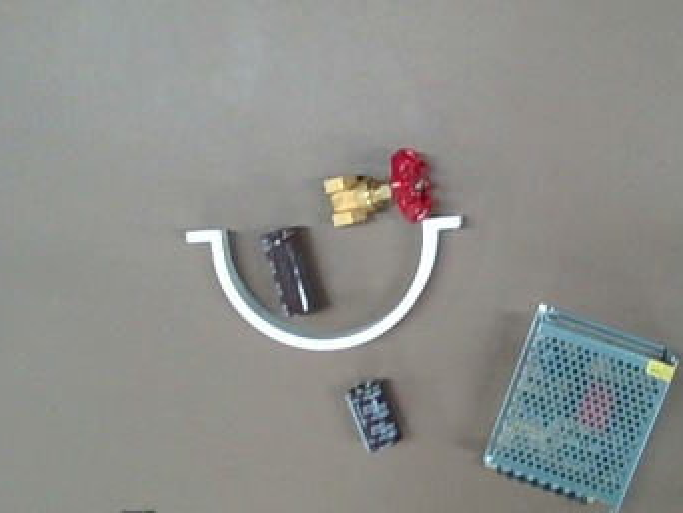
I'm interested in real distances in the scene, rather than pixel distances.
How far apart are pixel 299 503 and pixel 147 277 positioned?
21.2cm

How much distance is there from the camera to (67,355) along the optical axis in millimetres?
638

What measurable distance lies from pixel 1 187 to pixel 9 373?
148mm

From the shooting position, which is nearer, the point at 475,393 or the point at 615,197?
the point at 615,197

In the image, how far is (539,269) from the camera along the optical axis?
1.826ft

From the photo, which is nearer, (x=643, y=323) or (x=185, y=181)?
(x=643, y=323)

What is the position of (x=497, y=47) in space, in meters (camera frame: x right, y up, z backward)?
(0.111, 0.148, -0.543)

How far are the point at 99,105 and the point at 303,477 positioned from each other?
1.061 ft

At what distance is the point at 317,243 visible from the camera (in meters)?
0.587

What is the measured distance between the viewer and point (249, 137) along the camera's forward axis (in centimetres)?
58.6

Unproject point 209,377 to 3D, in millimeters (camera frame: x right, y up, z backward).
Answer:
(-101, -94, -617)

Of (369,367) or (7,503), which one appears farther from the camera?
(7,503)

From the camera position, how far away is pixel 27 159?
62.2 centimetres

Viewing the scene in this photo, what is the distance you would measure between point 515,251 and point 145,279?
283mm

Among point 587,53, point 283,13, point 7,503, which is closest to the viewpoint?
point 587,53

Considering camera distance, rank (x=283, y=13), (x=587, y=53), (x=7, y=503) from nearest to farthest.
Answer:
1. (x=587, y=53)
2. (x=283, y=13)
3. (x=7, y=503)

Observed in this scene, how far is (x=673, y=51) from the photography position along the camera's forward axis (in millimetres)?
519

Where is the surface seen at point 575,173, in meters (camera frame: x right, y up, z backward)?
(0.168, 0.060, -0.543)

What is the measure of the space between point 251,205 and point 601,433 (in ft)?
1.000

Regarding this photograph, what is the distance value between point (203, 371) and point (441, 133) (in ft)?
0.850

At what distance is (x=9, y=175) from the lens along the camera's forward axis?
24.68 inches

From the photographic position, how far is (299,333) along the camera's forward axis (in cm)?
58.5

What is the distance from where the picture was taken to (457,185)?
56.1cm
